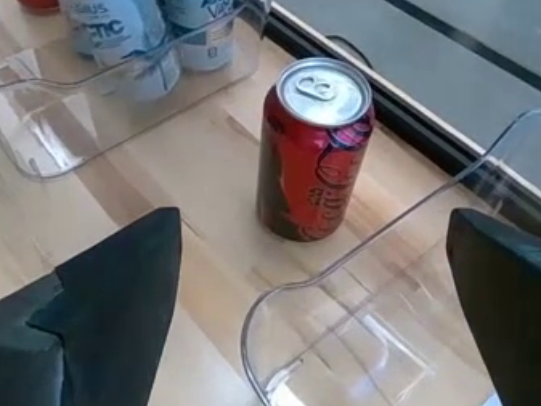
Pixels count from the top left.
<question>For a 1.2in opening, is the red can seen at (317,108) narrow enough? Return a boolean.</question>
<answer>False</answer>
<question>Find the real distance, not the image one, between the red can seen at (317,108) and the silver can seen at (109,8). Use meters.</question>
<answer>0.159m</answer>
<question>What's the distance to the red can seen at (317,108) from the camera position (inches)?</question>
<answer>11.4in</answer>
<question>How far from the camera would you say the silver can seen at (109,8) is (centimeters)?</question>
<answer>34.5cm</answer>
